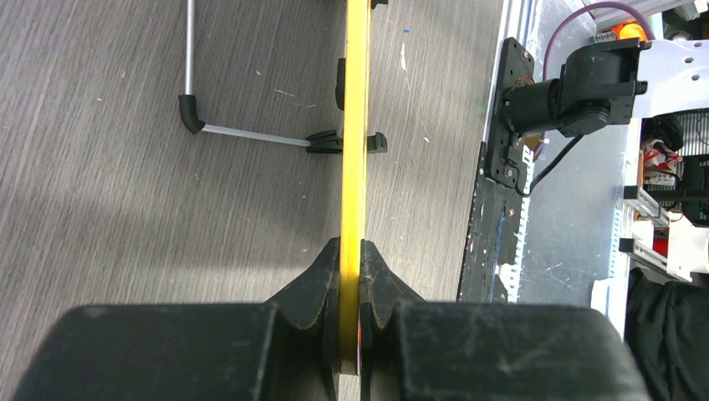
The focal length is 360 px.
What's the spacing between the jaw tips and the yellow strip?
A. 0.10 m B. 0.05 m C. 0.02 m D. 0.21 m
B. 0.05 m
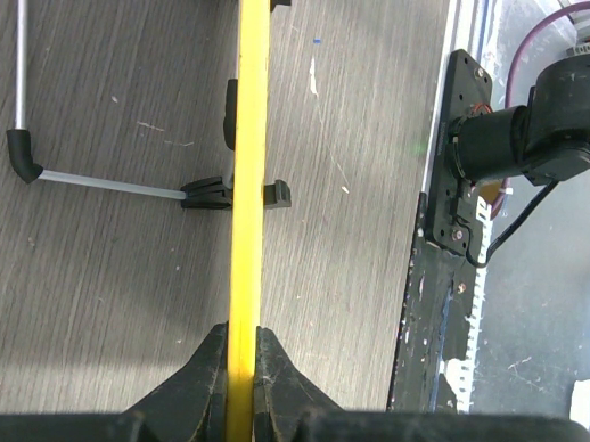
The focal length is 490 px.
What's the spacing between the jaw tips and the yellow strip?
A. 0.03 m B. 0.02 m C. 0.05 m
C. 0.05 m
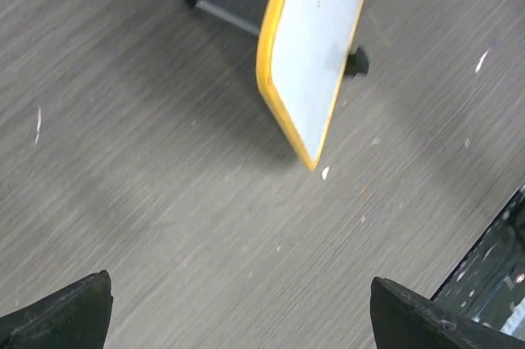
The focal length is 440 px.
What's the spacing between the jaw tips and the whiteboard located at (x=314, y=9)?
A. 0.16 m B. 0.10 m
A. 0.16 m
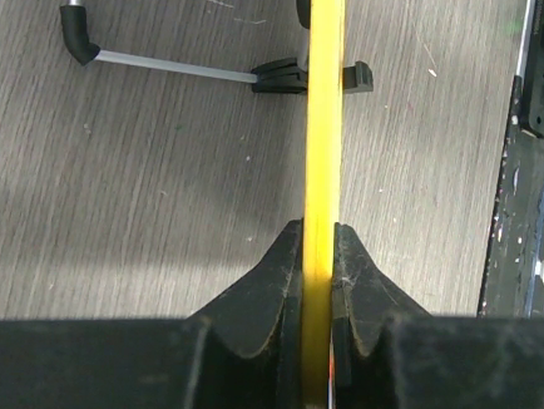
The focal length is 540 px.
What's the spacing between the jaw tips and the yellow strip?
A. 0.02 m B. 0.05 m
B. 0.05 m
